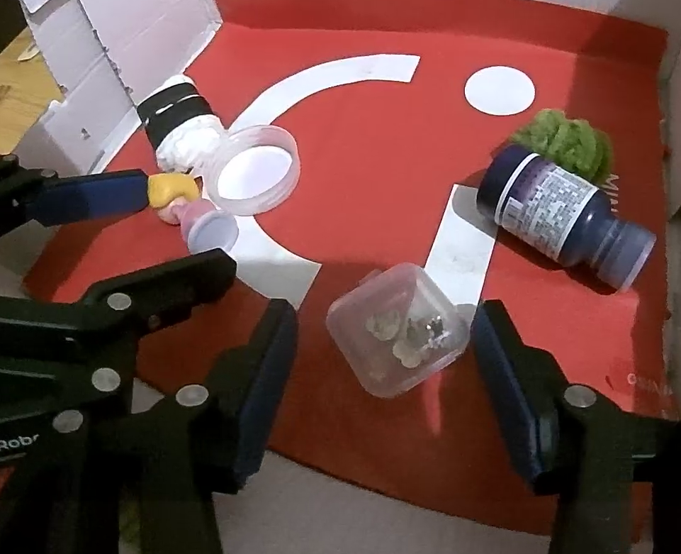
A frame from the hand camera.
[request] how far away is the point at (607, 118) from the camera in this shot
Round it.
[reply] Around 6 in.
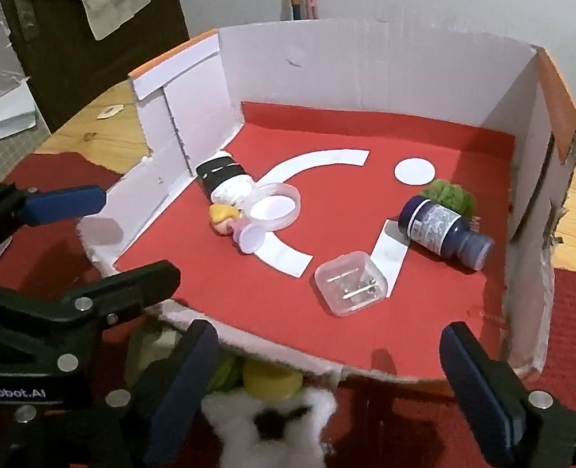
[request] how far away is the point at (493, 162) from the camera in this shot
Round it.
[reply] Around 10 in.
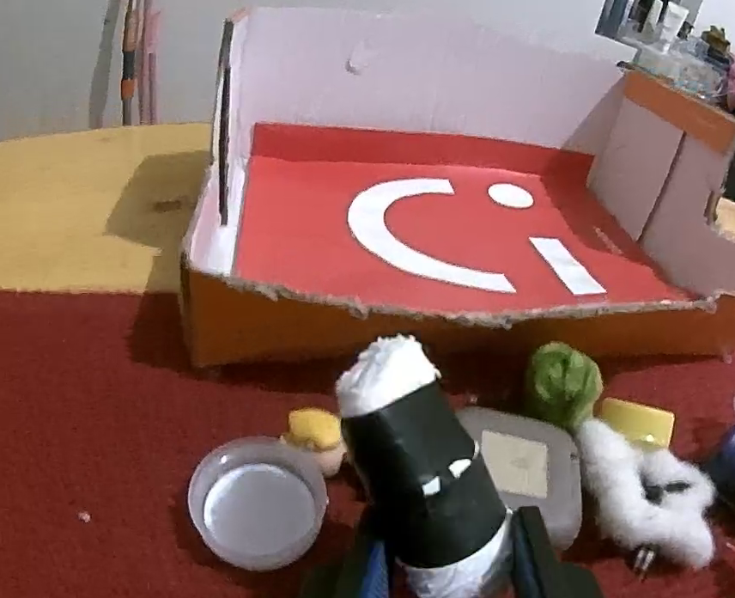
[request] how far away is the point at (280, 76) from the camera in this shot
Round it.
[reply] Around 13 in.
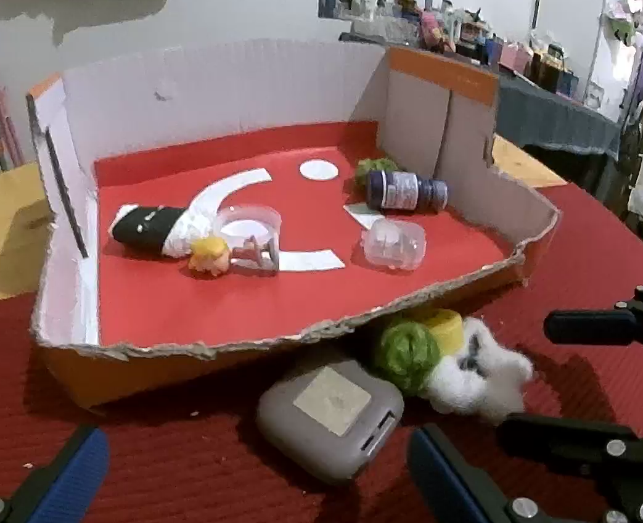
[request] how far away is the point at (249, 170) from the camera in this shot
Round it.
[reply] Around 12 in.
